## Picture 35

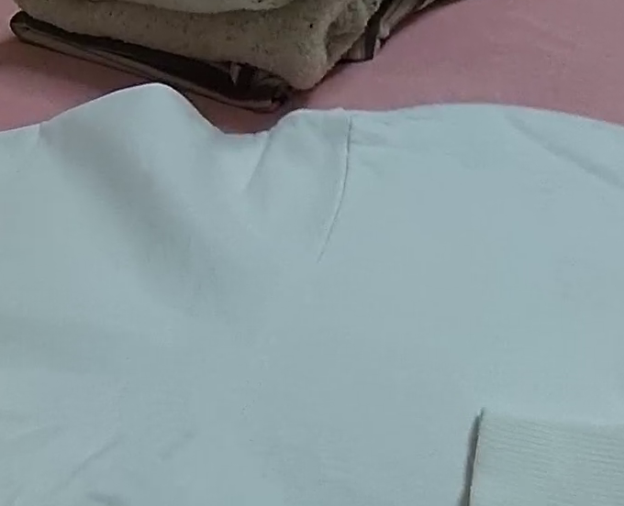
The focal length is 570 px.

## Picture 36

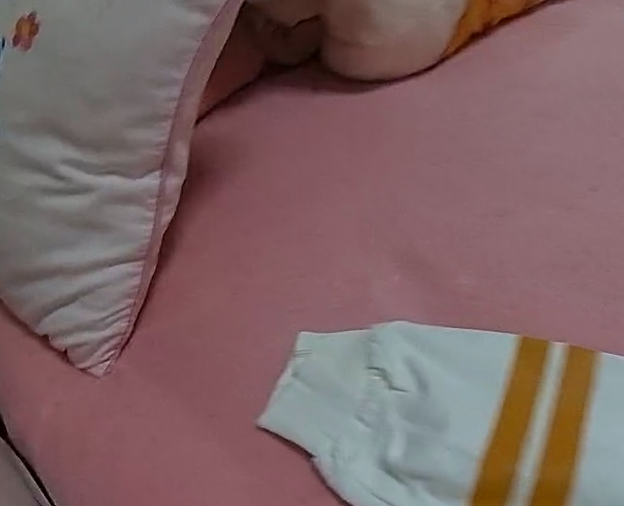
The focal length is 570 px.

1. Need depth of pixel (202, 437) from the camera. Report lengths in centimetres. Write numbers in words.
Thirty-three centimetres
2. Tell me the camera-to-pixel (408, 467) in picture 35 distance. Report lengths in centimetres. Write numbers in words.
Fourteen centimetres
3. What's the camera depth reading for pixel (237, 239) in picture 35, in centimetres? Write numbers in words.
Nineteen centimetres
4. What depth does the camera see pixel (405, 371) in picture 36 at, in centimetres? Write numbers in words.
Thirty-one centimetres
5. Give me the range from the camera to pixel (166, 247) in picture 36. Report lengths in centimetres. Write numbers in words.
Forty-six centimetres
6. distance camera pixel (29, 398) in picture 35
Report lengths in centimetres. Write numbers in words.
Fifteen centimetres
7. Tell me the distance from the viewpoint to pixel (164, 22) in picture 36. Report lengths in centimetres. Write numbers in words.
Thirty-three centimetres
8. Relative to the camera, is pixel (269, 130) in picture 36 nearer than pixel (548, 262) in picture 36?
No
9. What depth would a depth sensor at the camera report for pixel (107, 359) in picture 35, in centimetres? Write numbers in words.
Sixteen centimetres
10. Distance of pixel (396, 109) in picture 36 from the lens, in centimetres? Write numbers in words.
Fifty-two centimetres
